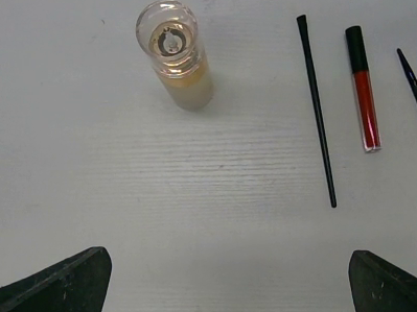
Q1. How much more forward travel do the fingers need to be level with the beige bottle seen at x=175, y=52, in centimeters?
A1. 14.0 centimeters

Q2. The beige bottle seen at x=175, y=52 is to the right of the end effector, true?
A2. no

